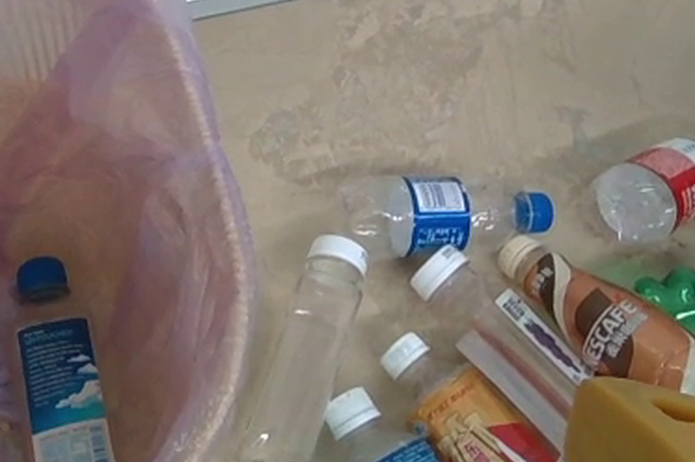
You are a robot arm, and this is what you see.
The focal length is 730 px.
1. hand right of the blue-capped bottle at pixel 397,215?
no
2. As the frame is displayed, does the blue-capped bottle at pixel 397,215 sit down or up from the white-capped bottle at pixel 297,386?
up
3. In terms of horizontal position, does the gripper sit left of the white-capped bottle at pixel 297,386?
yes
